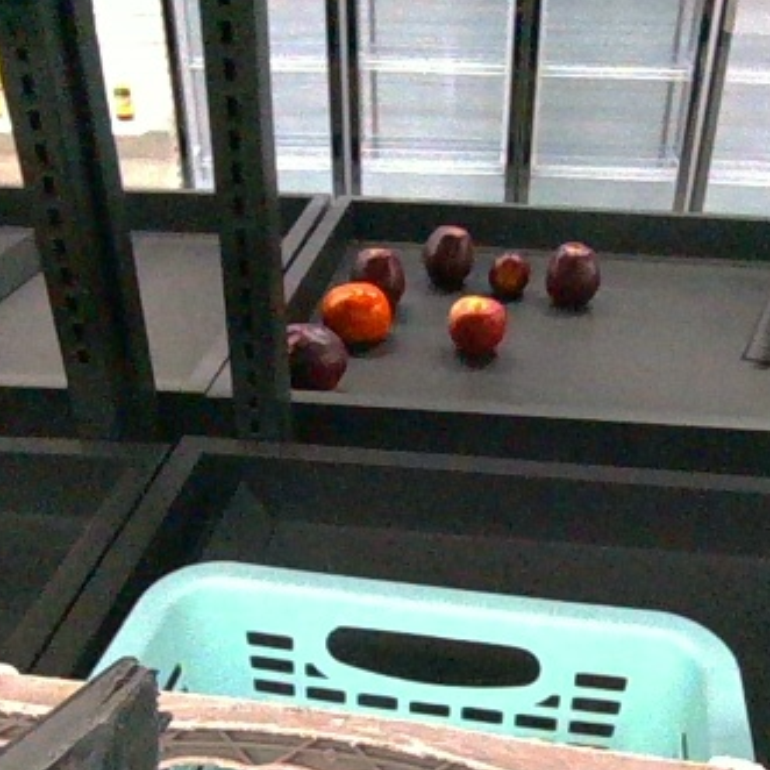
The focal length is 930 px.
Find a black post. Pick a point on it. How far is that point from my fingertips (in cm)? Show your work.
Where the fingertips would meet: at (527, 688), depth ≈ 10.2 cm
Black post: at (231, 52), depth ≈ 66.4 cm
Ahead = object depth − fingertip depth = 66.4 − 10.2 = 56.2 cm
Right of the fingertips ≈ -16.3 cm
Down from the fingertips ≈ -33.8 cm
Straight-line distance = √(ahead² + right² + down²) = √(56.2² + (-16.3)² + (-33.8)²) = 67.6 cm
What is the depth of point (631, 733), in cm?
46.4
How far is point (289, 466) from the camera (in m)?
0.81
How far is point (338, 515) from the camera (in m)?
0.83
